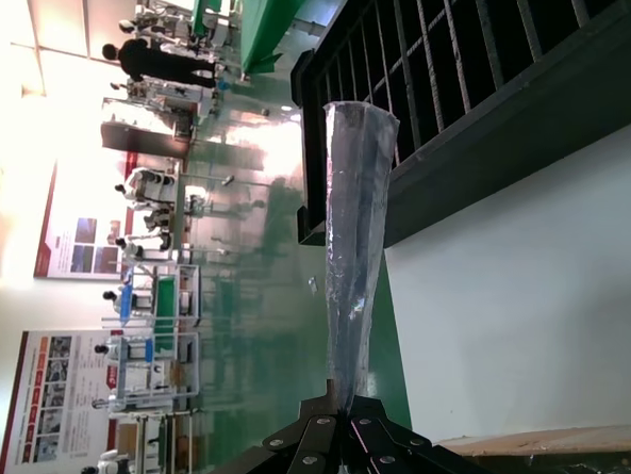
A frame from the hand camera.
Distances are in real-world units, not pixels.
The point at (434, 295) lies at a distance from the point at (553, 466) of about 0.9 ft.
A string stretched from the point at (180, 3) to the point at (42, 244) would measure 13.4 ft.
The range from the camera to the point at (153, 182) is 14.7 ft.
